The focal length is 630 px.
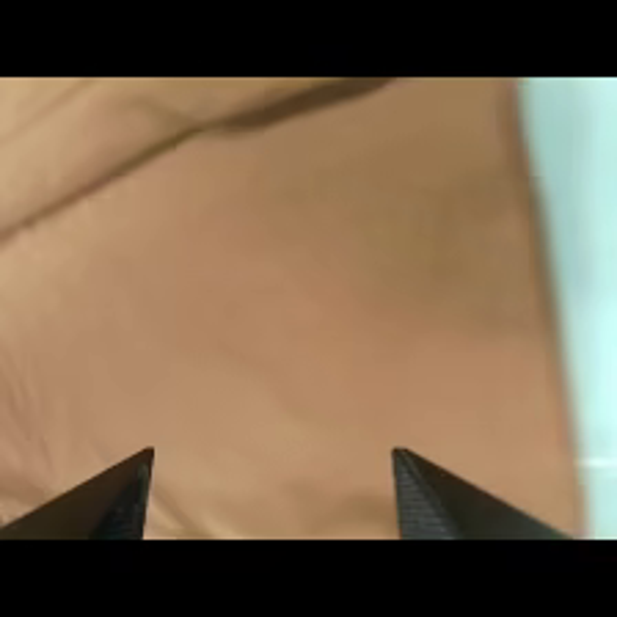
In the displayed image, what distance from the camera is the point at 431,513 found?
16.4cm

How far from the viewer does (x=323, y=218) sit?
0.227 meters

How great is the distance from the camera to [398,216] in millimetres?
208

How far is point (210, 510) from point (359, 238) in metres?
0.181

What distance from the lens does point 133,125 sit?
271 millimetres

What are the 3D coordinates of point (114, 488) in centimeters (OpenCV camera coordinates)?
(-3.9, 3.7, 15.9)

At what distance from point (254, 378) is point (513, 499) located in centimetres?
11.6

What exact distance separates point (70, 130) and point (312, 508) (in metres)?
0.208

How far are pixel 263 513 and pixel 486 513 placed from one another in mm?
177

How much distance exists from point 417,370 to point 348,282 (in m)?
0.040

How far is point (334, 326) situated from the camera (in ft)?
0.789

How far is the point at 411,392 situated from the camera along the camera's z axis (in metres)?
0.229

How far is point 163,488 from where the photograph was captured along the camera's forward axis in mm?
355

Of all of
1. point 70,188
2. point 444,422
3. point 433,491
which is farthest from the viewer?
point 70,188

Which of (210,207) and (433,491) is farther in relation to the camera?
(210,207)

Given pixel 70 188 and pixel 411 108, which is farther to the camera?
pixel 70 188

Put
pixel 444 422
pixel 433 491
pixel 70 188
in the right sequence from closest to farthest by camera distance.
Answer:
pixel 433 491 < pixel 444 422 < pixel 70 188

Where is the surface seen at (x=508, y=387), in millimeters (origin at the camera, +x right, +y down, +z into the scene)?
(78, 14, 205)

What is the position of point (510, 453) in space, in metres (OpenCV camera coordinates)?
(0.082, 0.037, 0.213)

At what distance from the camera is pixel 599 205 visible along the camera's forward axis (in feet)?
0.561

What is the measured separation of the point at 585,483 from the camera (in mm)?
201

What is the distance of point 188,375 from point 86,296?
0.252 feet

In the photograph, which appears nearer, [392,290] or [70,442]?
[392,290]
